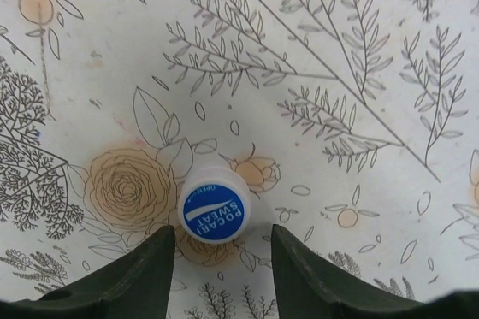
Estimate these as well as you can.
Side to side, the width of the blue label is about 0.024 m.
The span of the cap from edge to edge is 0.029 m.
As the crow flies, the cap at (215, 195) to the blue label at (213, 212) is 0.007 m.
